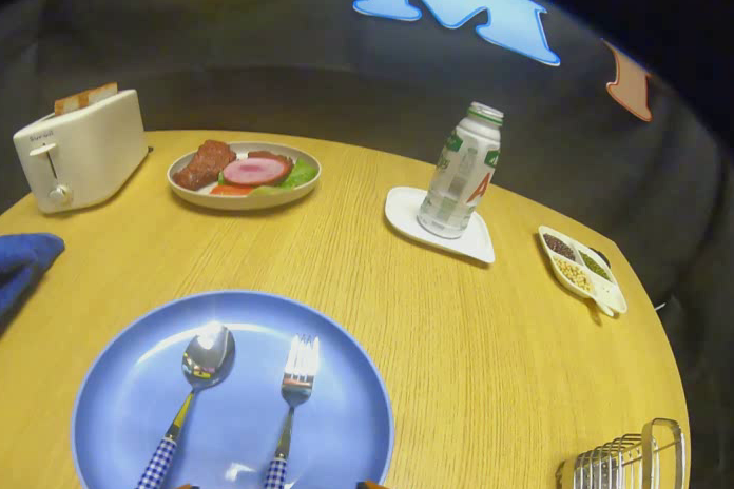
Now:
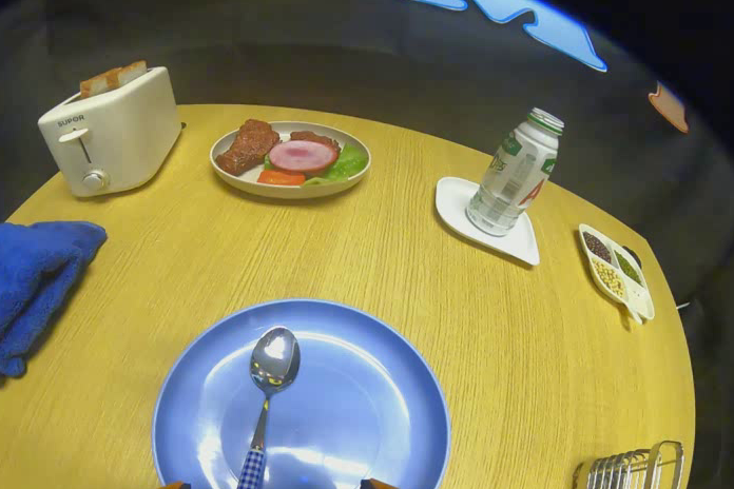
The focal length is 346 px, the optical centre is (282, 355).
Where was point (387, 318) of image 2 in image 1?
[329, 315]
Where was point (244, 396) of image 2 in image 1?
[172, 390]
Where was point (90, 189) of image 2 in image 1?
[54, 203]
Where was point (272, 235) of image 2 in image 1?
[218, 243]
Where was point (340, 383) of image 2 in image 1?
[274, 375]
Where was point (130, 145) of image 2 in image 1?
[94, 162]
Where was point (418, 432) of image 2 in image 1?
[358, 426]
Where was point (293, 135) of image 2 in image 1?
[250, 154]
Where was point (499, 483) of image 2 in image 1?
[467, 484]
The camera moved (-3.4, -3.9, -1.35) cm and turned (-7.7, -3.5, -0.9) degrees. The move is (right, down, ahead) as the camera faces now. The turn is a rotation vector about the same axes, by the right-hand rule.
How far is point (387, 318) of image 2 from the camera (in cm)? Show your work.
In image 1: (329, 315)
Lens distortion: small
Without the rotation = (329, 315) rotated by (7.7, 3.5, 0.9) degrees = (353, 267)
Parallax in y = 267 − 318 = -51 px
Pixels from centre = 267 − 355 = -88 px
Depth = (focal length × move down − pixels from centre × move ahead) / parallax = (346 × (-3.9) − (-88) × (-1.35)) / (-51) = (-1349.4 − 118.8) / (-51) = -1468.2 / (-51) = 28.8 cm
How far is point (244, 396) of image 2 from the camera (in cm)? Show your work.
In image 1: (172, 390)
Lens distortion: too large to triangulate
Depth by eye ≈ 25.0 cm
